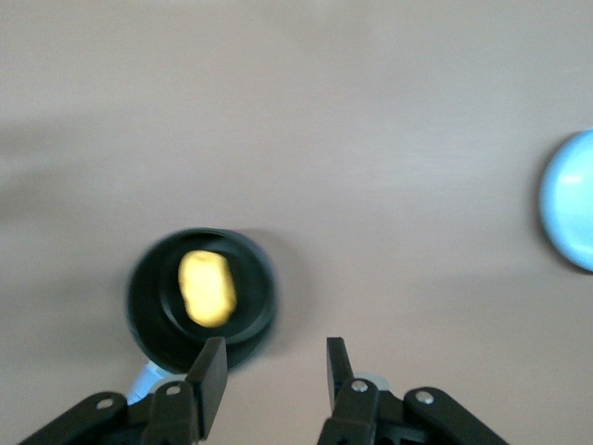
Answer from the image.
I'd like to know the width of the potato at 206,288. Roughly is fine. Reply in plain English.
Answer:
It measures about 6 cm.
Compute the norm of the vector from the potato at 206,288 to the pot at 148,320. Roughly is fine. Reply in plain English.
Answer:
Roughly 8 cm.
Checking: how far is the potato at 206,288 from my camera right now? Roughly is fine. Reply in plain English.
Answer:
Roughly 42 cm from the viewpoint.
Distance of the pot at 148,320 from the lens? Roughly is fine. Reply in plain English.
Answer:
Maybe 42 cm.
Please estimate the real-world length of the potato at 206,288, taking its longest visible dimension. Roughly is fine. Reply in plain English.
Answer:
10 cm end to end.
